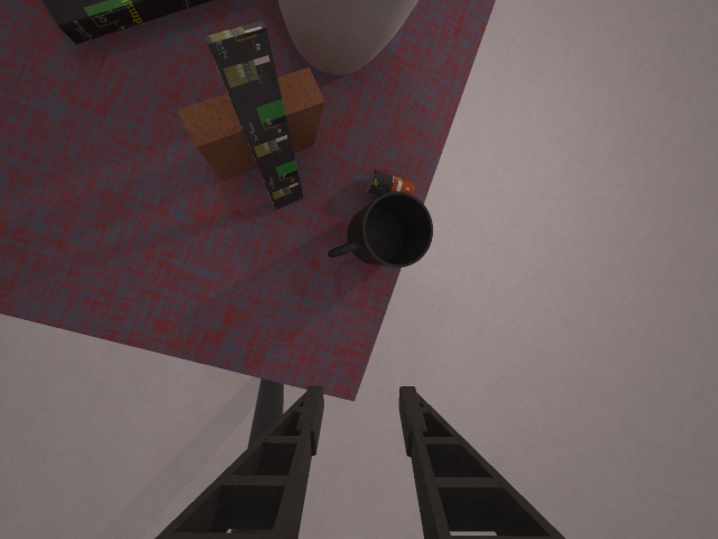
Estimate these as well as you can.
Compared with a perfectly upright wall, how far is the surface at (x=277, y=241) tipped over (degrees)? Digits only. 90
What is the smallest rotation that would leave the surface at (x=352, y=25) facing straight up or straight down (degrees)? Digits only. 87
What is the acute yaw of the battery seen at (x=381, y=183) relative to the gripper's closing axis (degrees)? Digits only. 15
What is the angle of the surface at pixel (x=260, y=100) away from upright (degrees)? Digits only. 24
